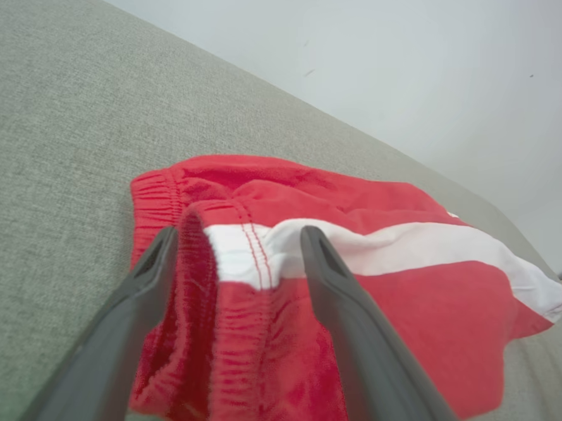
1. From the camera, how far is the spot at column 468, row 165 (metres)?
about 0.808 meters
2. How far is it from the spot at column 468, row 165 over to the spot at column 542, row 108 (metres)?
about 0.175 meters
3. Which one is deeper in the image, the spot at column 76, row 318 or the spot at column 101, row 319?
the spot at column 76, row 318
